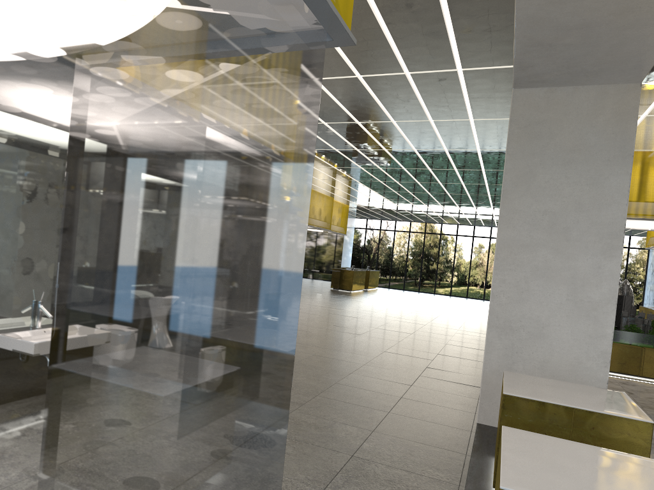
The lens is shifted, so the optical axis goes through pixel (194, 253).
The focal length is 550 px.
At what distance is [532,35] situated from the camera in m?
6.63

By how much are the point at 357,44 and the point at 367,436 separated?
6.07 metres

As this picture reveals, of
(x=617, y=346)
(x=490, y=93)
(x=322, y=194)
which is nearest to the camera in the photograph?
(x=490, y=93)

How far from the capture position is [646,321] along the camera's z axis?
15.6m

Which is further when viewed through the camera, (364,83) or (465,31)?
(364,83)

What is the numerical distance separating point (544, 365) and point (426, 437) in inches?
90.5

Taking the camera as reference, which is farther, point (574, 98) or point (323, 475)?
point (574, 98)

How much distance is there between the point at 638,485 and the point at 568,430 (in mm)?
2290

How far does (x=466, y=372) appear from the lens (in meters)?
12.9

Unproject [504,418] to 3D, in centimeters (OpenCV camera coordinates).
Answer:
(336, 180, 591)

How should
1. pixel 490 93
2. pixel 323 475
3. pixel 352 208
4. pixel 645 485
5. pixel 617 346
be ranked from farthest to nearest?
pixel 352 208
pixel 617 346
pixel 490 93
pixel 323 475
pixel 645 485

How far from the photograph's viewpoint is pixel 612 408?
5676 millimetres

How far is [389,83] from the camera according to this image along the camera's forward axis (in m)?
10.6

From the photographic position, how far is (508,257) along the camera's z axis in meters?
8.61

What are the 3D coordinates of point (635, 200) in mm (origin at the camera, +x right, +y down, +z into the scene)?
(11374, -1376, 14065)

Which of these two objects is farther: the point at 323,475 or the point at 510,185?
the point at 510,185

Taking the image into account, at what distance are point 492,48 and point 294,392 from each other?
6.40 m

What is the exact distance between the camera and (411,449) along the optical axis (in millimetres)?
7202

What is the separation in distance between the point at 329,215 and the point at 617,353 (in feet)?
63.0

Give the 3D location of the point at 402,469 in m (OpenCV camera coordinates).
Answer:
(2.46, 2.58, 6.48)

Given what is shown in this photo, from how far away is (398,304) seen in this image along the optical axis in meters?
31.3

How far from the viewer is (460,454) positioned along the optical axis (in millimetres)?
7195

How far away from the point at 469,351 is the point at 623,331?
380 centimetres
